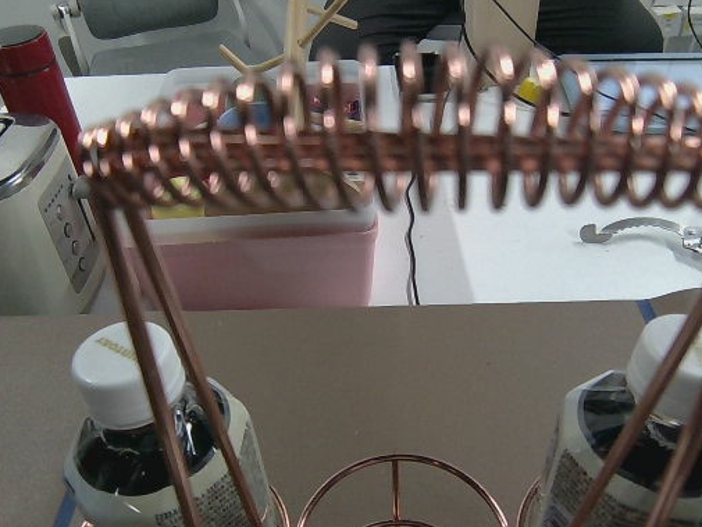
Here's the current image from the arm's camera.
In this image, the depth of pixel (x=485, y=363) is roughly 463 mm.
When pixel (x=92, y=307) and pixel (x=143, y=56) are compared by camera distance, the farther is pixel (x=143, y=56).
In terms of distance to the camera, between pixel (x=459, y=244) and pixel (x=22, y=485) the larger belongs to pixel (x=459, y=244).
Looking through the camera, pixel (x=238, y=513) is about 219 mm away.
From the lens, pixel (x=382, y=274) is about 699 mm away.
